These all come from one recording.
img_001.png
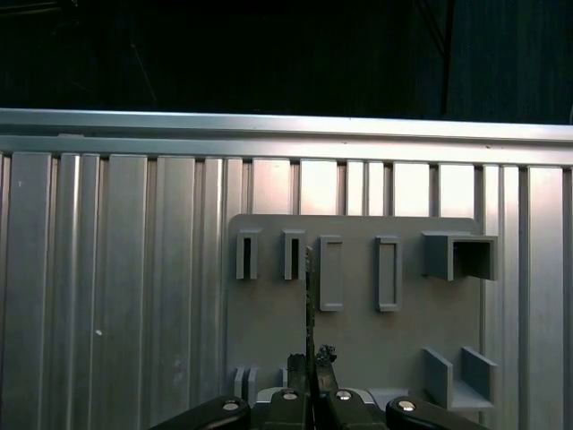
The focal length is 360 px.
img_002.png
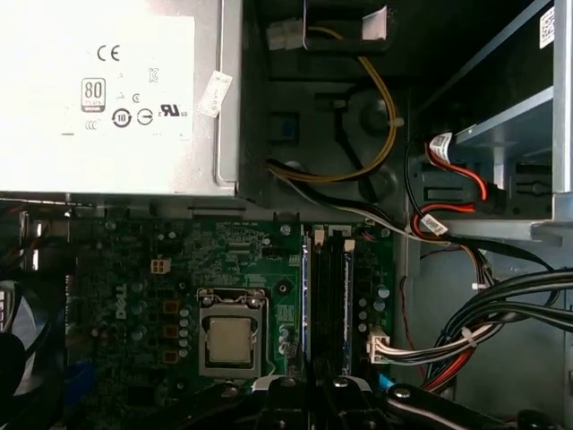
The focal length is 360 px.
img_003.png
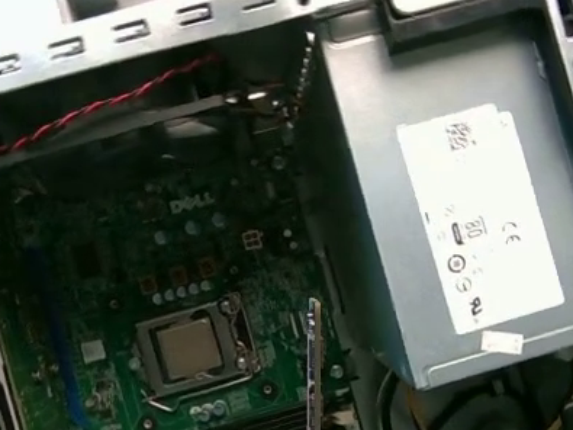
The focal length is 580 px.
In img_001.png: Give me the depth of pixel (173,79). 107.2 cm
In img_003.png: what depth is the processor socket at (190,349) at 33.4 cm
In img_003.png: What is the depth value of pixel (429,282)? 20.9 cm
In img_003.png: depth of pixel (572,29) 21.2 cm
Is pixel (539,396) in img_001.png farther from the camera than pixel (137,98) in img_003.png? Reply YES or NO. YES
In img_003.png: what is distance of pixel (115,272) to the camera 34.1 cm
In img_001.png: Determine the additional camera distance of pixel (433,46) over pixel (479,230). 82.2 cm
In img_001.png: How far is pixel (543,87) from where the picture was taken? 114.8 cm
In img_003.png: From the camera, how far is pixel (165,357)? 33.3 cm
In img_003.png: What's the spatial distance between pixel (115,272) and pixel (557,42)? 25.6 cm
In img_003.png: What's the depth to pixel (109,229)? 34.5 cm
